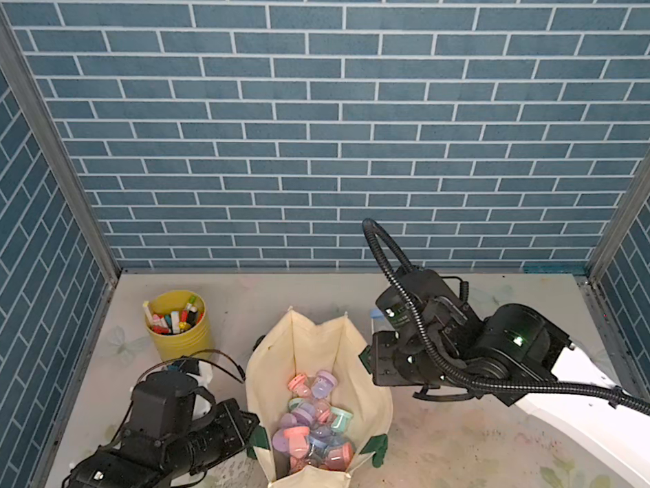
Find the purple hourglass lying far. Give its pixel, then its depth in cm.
(321, 382), 95.2 cm
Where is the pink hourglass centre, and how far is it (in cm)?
(297, 382), 97.2 cm
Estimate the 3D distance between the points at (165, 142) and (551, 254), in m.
0.920
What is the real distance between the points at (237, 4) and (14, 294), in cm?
62.4
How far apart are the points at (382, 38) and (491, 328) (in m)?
0.617
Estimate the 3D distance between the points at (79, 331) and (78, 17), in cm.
61.9
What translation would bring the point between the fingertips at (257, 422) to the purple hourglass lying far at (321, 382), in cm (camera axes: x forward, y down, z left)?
21.0, -3.2, -8.8
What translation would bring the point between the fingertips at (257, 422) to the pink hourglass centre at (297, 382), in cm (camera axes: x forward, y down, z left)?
23.0, -2.9, -4.1
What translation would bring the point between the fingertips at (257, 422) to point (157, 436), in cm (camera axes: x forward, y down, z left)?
-20.8, -3.0, 7.4
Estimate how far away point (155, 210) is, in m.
1.132
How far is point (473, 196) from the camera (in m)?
1.110
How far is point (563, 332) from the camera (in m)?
0.463
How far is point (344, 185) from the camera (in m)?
1.087
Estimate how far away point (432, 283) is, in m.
0.483
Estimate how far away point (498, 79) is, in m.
0.916
